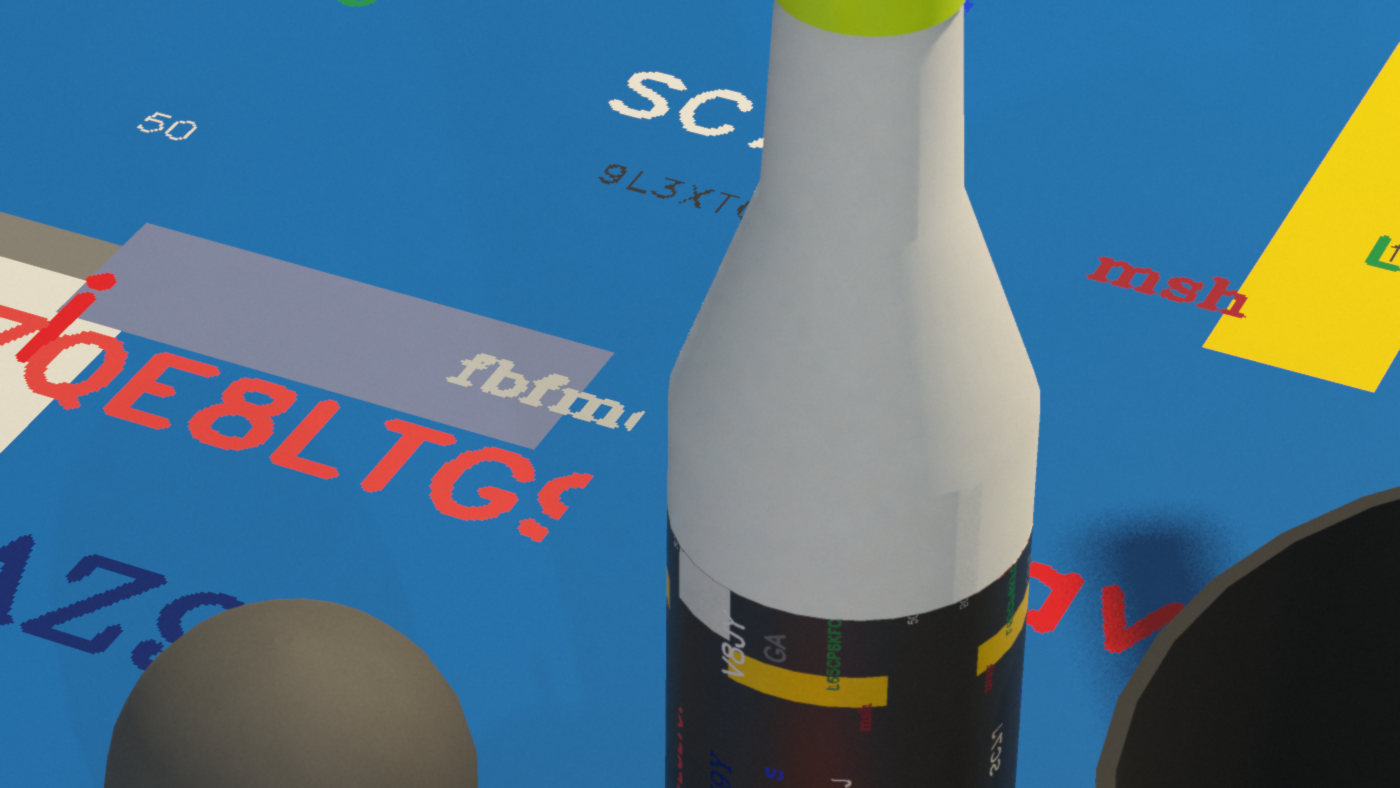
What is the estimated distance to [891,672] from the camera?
720mm

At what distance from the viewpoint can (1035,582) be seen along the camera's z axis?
907 millimetres

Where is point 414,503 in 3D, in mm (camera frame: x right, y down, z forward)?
(-59, 23, 926)

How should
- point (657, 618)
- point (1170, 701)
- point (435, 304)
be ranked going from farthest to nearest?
point (435, 304) > point (657, 618) > point (1170, 701)

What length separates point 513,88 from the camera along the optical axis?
3.468 feet

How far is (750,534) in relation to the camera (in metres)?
0.710

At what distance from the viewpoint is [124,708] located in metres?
0.796

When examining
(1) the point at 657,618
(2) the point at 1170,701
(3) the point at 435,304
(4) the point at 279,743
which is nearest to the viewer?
(2) the point at 1170,701

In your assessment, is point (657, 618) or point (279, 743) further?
point (657, 618)

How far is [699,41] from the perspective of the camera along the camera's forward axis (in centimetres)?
107.5

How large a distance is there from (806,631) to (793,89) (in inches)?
3.61

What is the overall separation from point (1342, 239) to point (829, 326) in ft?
1.119

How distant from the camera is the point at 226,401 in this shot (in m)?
0.955

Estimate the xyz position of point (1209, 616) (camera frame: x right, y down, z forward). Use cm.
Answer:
(8.2, 3.6, 71.9)

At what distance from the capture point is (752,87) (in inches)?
41.67

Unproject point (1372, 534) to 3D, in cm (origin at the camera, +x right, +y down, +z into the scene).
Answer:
(11.1, 2.3, 74.2)

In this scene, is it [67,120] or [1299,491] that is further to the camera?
[67,120]

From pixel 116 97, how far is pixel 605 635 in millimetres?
231

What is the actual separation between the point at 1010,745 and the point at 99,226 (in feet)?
1.086

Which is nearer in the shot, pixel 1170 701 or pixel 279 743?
pixel 1170 701

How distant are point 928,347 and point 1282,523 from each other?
0.246 m

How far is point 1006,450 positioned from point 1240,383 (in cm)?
26.4

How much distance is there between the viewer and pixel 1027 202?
1.020 m
